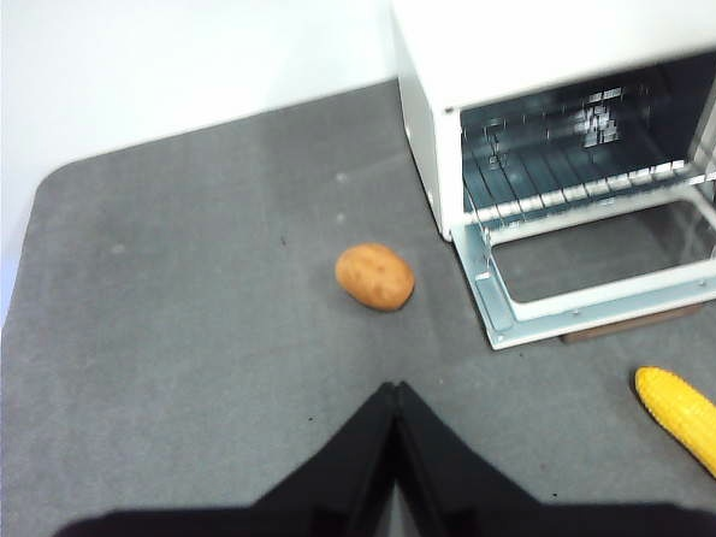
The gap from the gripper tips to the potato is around 44 cm.
